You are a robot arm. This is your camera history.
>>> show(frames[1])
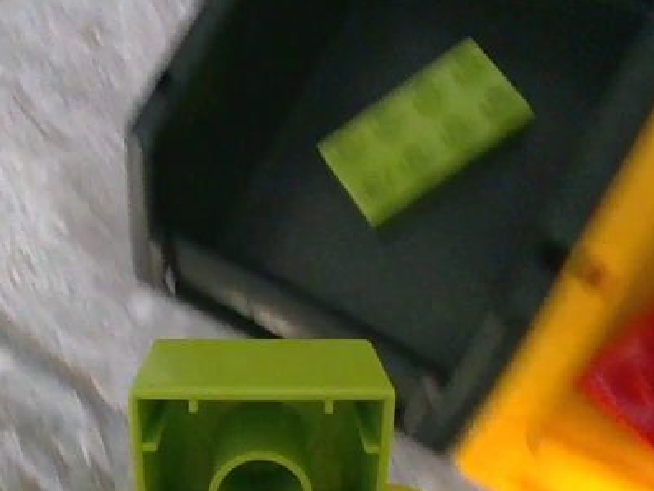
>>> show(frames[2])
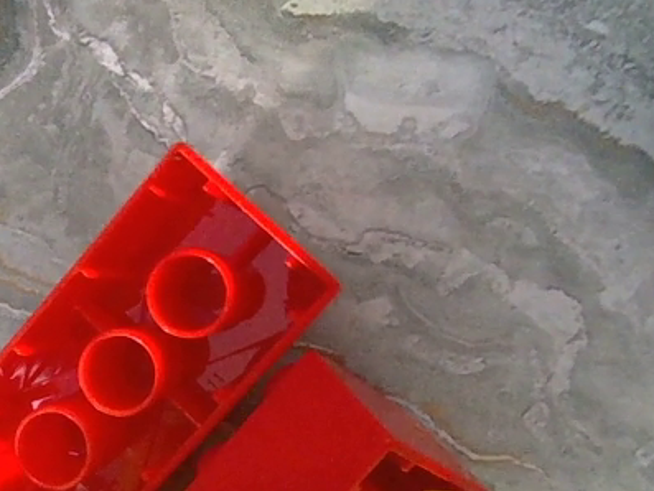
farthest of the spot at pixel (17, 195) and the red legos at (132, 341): spot at pixel (17, 195)
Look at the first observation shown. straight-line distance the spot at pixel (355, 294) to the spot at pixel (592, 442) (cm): 9.0
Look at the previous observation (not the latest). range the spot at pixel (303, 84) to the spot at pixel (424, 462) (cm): 14.5
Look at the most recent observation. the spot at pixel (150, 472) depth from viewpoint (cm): 9.5
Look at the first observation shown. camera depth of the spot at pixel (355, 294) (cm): 23.5
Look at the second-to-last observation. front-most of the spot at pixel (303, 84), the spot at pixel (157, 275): spot at pixel (157, 275)
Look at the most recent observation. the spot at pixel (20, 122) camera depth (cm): 11.8
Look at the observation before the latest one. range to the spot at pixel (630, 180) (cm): 15.3
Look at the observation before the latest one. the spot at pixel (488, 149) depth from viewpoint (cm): 22.6
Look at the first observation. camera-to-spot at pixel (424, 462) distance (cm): 22.2
